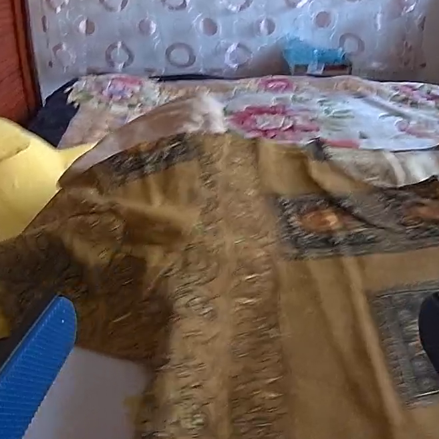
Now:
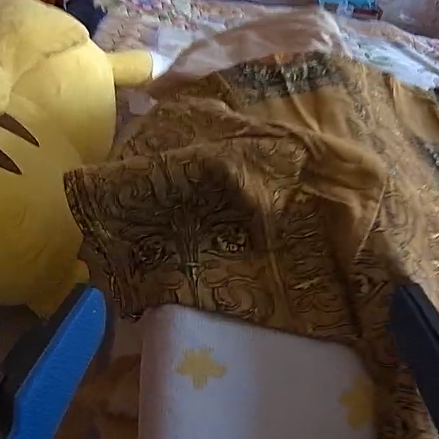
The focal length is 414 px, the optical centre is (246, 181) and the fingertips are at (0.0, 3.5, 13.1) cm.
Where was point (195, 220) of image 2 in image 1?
[54, 276]
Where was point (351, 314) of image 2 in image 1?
[147, 339]
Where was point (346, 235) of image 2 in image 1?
[143, 281]
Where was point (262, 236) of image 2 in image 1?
[92, 285]
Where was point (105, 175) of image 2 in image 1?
out of view
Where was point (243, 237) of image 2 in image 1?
[84, 286]
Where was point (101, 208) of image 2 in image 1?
out of view
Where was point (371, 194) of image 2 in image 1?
[175, 248]
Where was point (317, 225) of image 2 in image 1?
[132, 275]
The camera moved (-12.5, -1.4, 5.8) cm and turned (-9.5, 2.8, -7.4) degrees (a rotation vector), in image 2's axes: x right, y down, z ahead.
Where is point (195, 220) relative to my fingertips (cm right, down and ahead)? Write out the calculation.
Match in image 1: (54, 276)
Lens distortion: too large to triangulate
Depth by eye ≈ 19.2 cm
Right of the camera = (x − centre x) × depth ÷ focal length = (195 − 246) × 19.2 ÷ 414 = -2.4 cm
Down from the camera = (y − centre y) × depth ÷ focal length = (220 − 181) × 19.2 ÷ 414 = 1.8 cm
From the fingertips = (right, down, depth) − fingertips = (-2.4, 1.8, 19.2) − (0.0, 3.5, 13.1) = (-2.4, -1.7, 6.1) cm
Would the fingertips close on that exact spot? no
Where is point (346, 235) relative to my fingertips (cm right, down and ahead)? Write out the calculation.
Match in image 1: (143, 281)
Lens distortion: small
Without the rotation = (143, 281) rotated by (9.5, -2.8, 7.4) degrees = (116, 196)
Parallax in x = 116 − 346 = -230 px
Pixels from centre = 116 − 246 = -130 px
Depth = (focal length × move right − pixels from centre × move ahead) ÷ parallax = (414 × (-12.5) − (-130) × 5.8) ÷ (-230) = (-5175 − (-754)) ÷ (-230) = -4421 ÷ (-230) = 19.2 cm
Right of the camera ≈ 4.8 cm
Down from the camera ≈ 2.6 cm
From the fingertips = (right, down, depth) − fingertips = (4.8, 2.6, 19.2) − (0.0, 3.5, 13.1) = (4.8, -0.9, 6.1) cm
Would the fingertips close on that exact spot? no
